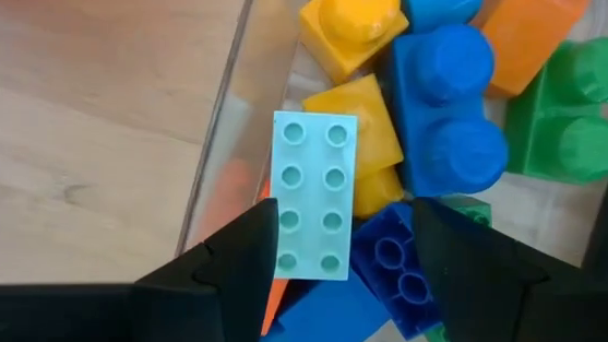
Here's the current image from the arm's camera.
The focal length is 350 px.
check: width of the light blue brick at (314, 137) < 55 millimeters? yes
Which would the camera see as farther away: the light blue brick at (314, 137) or the small green brick at (469, 204)? Tell me briefly. The small green brick is the farther one.
Measure longest side of the light blue brick at (314, 137). Tell me briefly. I'd say 62 millimeters.
what is distance of the orange-yellow brick at (354, 21) to the camera
Tell me briefly. That's 117 millimeters.
